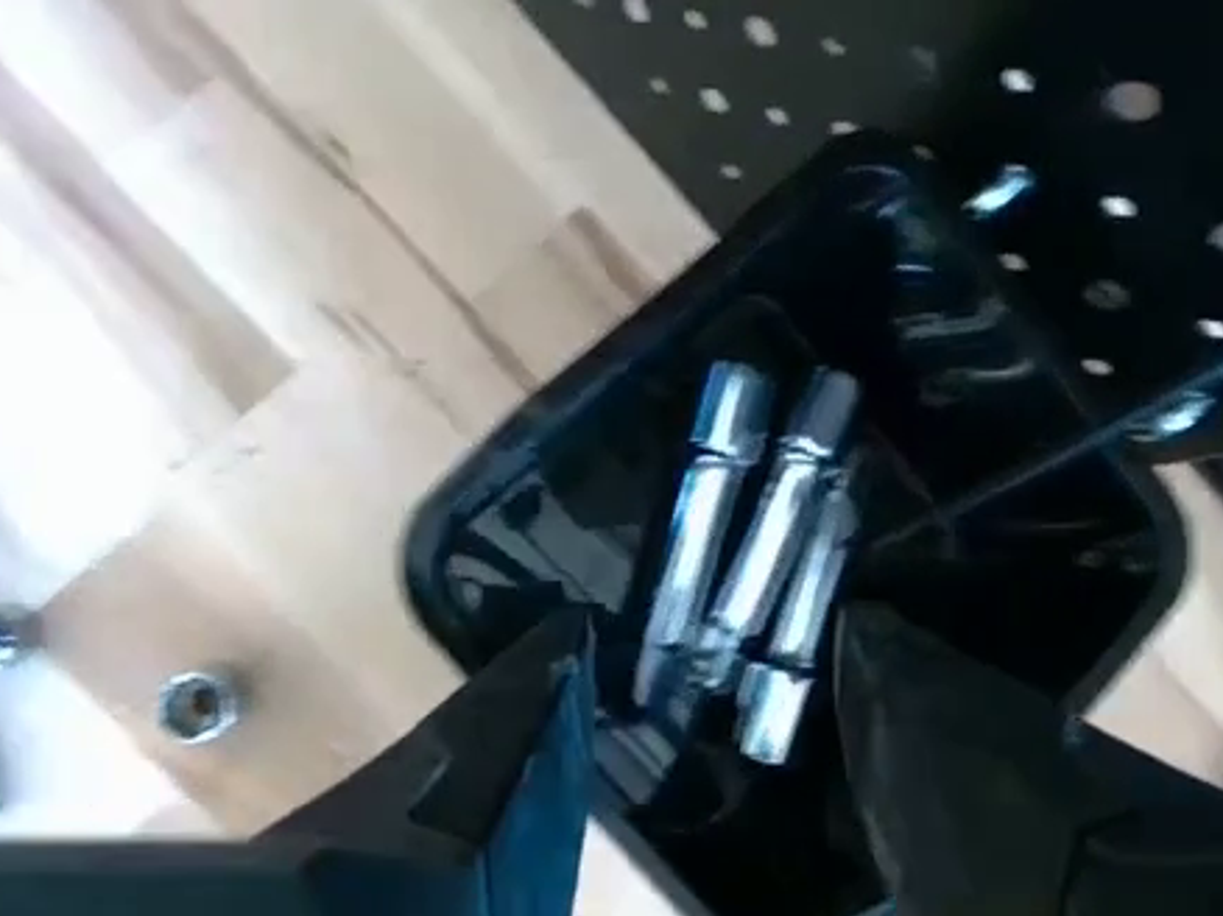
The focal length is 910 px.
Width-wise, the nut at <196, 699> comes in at 1.7cm.
